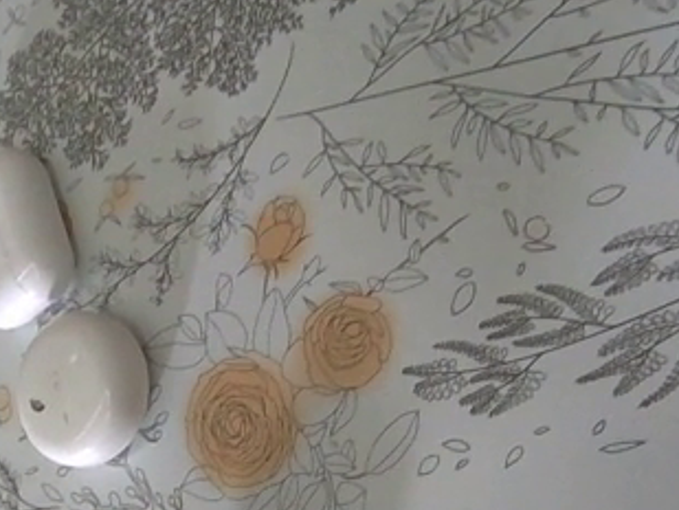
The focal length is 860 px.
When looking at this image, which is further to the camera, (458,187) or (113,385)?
(113,385)

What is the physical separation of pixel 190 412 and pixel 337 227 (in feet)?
0.234

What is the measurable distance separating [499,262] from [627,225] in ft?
0.096

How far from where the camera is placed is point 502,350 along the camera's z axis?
212 mm

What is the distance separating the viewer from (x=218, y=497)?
243mm

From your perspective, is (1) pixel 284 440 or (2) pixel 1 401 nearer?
(1) pixel 284 440

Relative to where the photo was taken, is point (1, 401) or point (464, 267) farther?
point (1, 401)

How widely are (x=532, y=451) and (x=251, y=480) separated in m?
0.080

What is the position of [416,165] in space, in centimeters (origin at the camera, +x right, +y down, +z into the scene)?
(1.9, -2.2, 23.3)

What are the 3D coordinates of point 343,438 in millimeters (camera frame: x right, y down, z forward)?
(1, 49, 228)

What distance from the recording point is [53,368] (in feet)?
0.842

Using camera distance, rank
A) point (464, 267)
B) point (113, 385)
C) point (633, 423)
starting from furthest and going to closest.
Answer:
point (113, 385), point (464, 267), point (633, 423)

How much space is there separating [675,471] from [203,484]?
12.7 cm

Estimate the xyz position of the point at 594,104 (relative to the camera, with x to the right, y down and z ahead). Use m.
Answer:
(0.058, -0.034, 0.213)

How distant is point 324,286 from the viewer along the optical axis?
24.0 centimetres

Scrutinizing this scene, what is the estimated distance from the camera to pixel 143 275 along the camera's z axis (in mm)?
273

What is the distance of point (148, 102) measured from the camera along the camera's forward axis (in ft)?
0.940

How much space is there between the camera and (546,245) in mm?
212

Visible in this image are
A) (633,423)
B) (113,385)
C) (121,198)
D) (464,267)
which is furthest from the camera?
(121,198)

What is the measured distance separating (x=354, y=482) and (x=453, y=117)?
0.097 metres

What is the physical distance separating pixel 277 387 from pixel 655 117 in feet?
0.377

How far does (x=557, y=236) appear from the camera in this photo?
0.693ft

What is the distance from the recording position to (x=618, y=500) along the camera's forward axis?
0.193 meters
